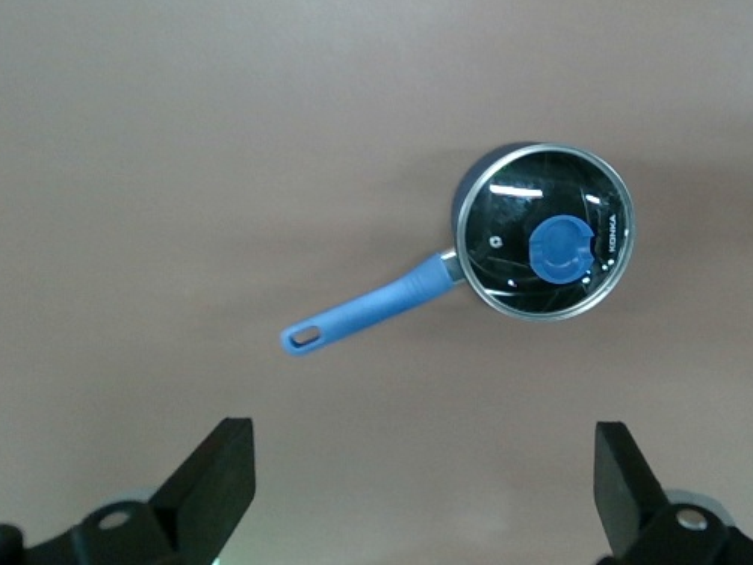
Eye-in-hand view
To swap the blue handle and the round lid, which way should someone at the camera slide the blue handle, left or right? right
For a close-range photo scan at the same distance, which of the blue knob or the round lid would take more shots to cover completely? the round lid
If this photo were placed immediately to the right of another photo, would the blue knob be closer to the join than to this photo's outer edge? no
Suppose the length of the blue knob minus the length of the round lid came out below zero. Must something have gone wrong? no
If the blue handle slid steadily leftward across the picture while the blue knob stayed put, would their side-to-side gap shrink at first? no
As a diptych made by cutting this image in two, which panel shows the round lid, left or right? right
